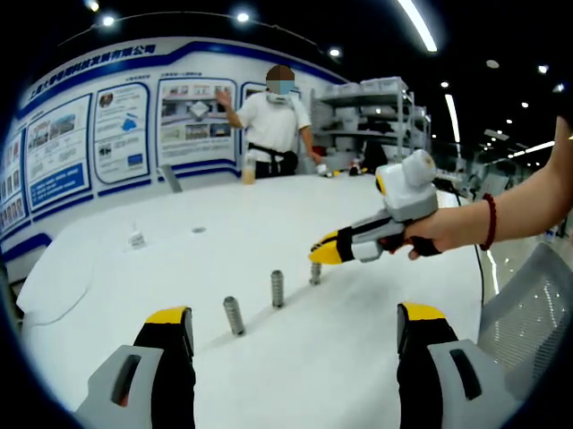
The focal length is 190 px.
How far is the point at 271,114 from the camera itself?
1.312m

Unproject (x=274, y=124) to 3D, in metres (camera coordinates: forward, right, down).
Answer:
(1.339, -0.131, -0.732)

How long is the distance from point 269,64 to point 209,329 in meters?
2.850

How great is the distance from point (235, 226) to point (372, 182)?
105.7cm

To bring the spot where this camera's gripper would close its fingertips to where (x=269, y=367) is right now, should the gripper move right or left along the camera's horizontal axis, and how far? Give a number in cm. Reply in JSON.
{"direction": "left", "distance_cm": 2.5}

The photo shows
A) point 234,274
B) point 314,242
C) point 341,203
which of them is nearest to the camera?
point 234,274

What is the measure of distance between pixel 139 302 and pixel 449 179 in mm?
6076

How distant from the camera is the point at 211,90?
5.471ft

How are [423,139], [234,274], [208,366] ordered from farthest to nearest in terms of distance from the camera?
1. [423,139]
2. [234,274]
3. [208,366]

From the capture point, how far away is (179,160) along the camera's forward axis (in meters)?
1.756

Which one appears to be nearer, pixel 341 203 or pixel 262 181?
pixel 341 203

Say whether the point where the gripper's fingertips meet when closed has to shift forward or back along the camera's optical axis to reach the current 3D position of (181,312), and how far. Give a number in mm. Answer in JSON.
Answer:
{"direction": "back", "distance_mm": 31}

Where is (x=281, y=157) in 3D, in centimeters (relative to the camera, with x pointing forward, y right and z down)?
(146.8, -7.8, -49.2)

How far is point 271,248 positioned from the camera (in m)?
0.386

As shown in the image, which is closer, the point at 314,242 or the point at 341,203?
the point at 314,242

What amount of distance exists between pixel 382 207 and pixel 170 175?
4.085 feet

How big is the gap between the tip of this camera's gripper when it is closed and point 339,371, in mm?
111

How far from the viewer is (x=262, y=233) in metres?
0.452

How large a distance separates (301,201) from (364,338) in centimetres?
58.0

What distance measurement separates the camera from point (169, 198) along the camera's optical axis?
0.779 m

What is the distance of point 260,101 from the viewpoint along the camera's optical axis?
1.259 meters

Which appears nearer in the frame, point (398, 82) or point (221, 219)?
point (221, 219)

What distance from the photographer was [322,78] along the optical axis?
255.0cm

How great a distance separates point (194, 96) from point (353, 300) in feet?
7.558

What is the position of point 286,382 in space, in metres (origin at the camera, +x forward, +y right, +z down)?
(0.134, -0.004, 0.159)

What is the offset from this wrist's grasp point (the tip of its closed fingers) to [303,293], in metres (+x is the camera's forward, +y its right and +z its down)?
(0.148, 0.014, 0.051)

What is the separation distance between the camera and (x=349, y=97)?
216.7cm
